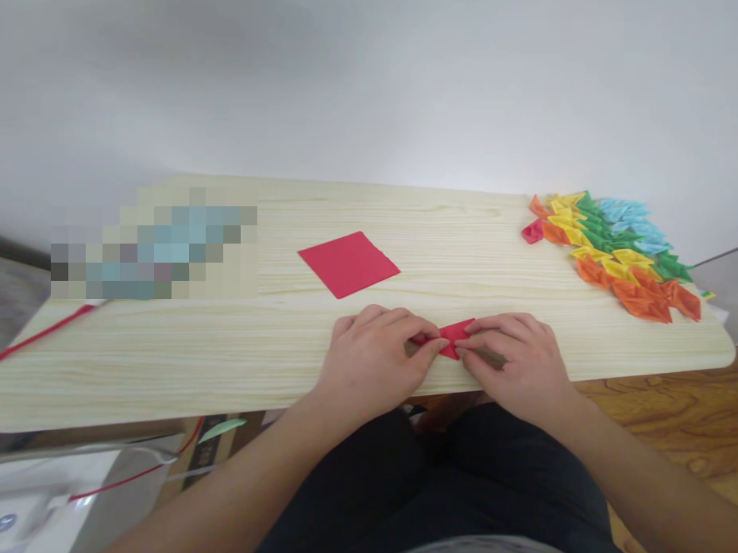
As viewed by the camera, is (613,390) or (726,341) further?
(613,390)

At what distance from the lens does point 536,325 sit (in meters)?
0.231

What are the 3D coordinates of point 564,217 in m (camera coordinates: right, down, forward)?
(0.306, -0.131, 0.334)

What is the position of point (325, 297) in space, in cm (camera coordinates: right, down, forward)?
(-4.6, 3.3, 32.8)

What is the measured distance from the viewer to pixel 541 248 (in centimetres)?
32.6

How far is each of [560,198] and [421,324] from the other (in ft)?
1.283

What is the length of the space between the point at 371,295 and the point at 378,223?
0.475 ft

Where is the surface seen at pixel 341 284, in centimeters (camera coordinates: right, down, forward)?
(-3.0, 1.3, 33.2)

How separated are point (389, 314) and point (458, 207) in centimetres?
26.3

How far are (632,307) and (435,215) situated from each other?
33.7 cm

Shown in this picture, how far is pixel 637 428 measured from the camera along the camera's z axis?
63.9 centimetres

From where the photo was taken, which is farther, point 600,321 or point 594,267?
point 594,267

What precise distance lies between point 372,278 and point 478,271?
13.9cm

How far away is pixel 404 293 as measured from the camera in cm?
31.5

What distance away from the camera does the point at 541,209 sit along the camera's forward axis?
35.8cm

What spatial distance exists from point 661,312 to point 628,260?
0.114 m

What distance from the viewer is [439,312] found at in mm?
293

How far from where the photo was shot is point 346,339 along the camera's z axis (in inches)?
10.16

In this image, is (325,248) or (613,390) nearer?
(325,248)

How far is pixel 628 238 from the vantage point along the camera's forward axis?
299mm

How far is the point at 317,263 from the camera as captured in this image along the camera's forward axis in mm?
353
